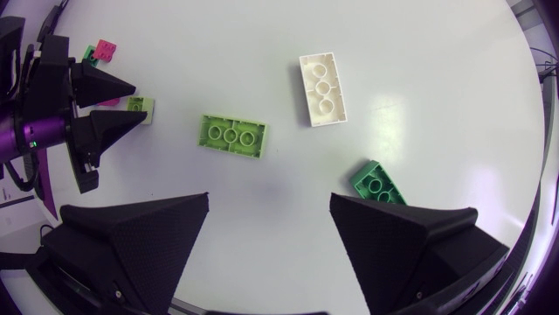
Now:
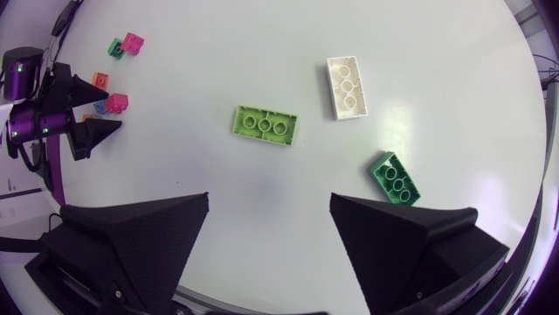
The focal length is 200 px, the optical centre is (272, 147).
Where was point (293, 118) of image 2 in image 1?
[262, 127]
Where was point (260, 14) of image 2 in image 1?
[229, 10]
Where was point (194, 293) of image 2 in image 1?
[180, 302]
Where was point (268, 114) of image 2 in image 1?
[234, 123]
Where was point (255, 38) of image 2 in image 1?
[223, 37]
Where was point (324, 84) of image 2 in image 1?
[298, 85]
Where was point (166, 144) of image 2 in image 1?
[138, 155]
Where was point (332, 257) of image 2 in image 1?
[313, 271]
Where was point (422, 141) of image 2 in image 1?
[412, 146]
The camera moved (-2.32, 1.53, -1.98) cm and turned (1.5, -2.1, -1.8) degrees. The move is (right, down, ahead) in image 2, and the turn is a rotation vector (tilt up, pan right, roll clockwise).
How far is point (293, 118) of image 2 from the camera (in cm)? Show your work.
In image 1: (262, 127)
Lens distortion: small
Corrected for the turn = (262, 127) rotated by (-1.5, 2.1, 1.8) degrees = (270, 132)
Parallax in x = 270 − 293 = -23 px
Pixels from centre = 270 − 272 = -2 px
Depth = (focal length × move right − pixels from centre × move ahead) ÷ parallax = (200 × (-2.32) − (-2) × (-1.98)) ÷ (-23) = (-464 − 3.96) ÷ (-23) = -467.96 ÷ (-23) = 20.3 cm
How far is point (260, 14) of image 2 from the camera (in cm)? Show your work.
In image 1: (229, 10)
Lens distortion: too large to triangulate
Depth ≈ 21.4 cm
